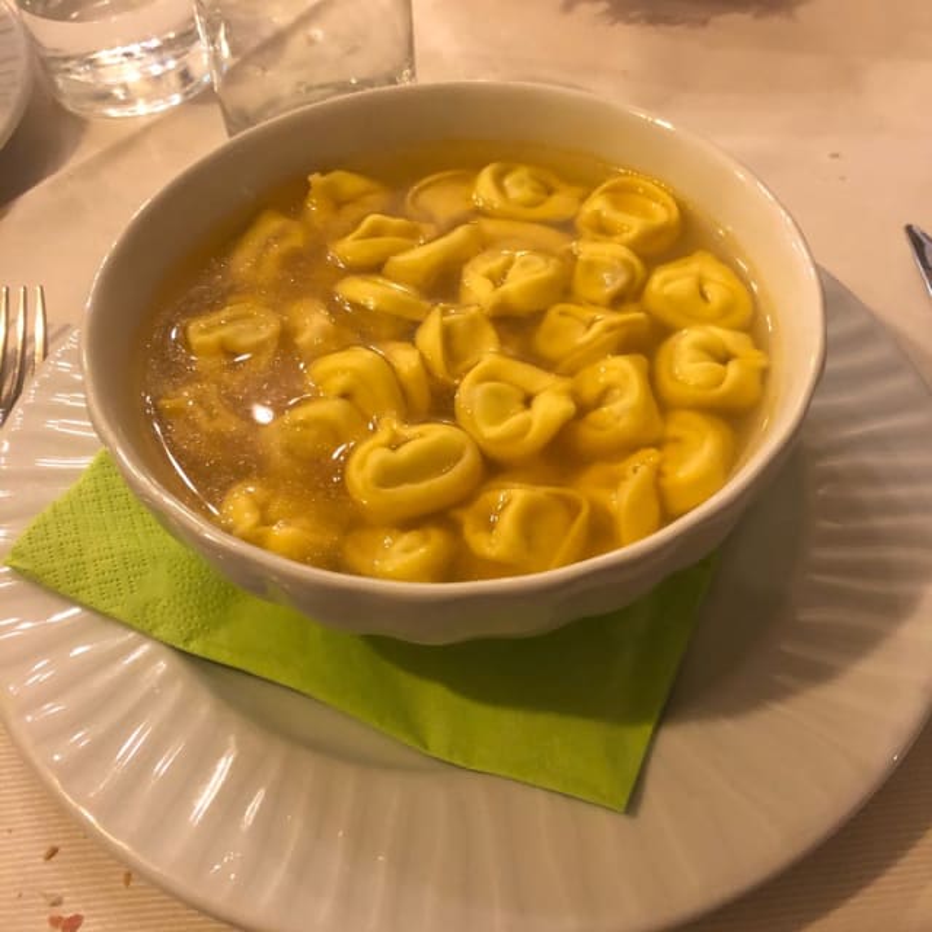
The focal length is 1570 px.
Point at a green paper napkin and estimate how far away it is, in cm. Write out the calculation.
Location: (386, 680)
Edge pixels: (13, 552), (654, 727)
Apparent span = √((654 - 13)² + (727 - 552)²) = 664 px
True span ≈ 14.6 cm
Distance from the camera = focal length · true span / apparent span = 1570 · 14.6 / 664 = 34.5 cm
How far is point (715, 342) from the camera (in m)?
0.362
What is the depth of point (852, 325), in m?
0.402
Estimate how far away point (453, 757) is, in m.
0.330
